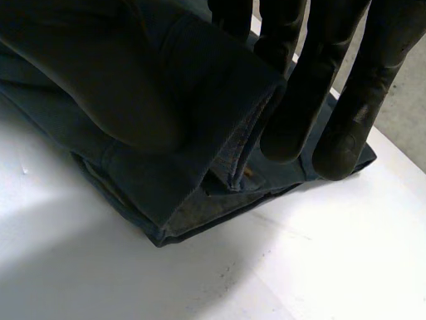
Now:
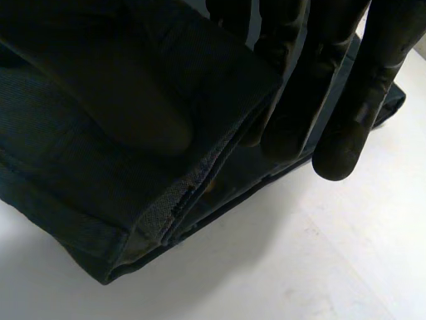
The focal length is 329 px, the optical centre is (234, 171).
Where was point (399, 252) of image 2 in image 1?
out of view
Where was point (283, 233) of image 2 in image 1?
out of view
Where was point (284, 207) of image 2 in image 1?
[265, 305]
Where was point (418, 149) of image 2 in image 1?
[381, 218]
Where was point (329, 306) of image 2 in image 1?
out of view
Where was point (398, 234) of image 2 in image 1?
[376, 318]
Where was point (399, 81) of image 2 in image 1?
hidden
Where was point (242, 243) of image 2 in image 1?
out of view
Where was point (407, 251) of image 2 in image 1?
out of view
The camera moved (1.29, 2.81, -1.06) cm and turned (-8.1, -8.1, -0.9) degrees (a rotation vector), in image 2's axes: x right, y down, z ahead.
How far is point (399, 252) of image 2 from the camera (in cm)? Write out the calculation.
Same point in image 1: out of view, so can't triangulate
Estimated depth ≈ 22.8 cm
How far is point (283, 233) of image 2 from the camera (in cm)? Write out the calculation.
Same point in image 1: out of view, so can't triangulate
Estimated depth ≈ 18.9 cm
